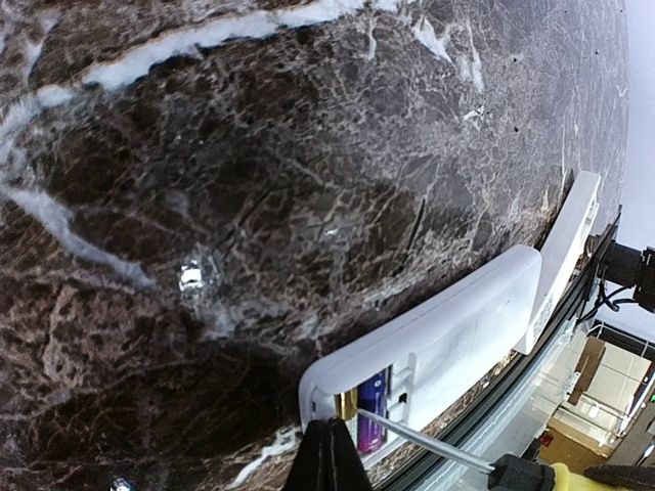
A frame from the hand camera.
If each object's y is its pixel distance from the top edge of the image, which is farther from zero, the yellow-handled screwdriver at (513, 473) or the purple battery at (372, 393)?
The yellow-handled screwdriver.

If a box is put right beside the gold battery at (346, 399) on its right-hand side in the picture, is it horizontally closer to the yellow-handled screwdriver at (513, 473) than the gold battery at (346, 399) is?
Yes.

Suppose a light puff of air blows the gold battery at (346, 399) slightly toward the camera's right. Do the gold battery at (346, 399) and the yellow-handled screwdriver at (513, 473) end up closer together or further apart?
Closer together.

